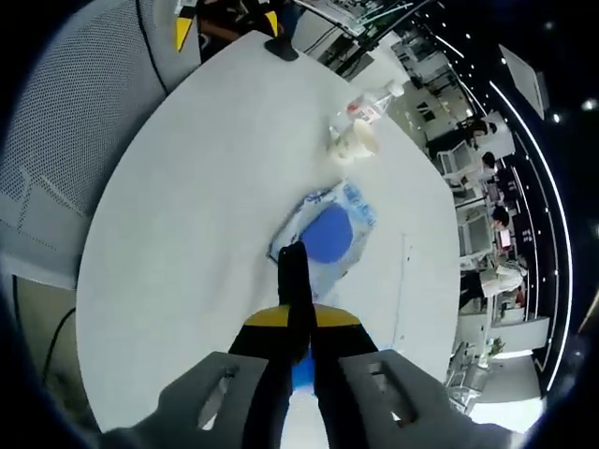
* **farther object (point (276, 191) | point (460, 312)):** point (460, 312)
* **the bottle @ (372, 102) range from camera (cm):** 29.5
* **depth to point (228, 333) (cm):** 19.9
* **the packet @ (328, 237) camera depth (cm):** 29.9
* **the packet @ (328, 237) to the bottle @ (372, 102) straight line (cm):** 25.3
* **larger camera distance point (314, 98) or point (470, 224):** point (470, 224)
